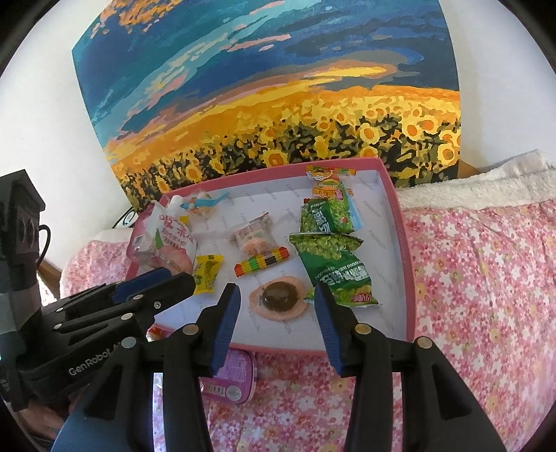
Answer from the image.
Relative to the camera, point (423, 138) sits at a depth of 171 mm.
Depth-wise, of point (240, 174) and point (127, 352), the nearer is point (127, 352).
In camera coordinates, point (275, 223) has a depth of 217 mm.
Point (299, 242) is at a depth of 159 mm.
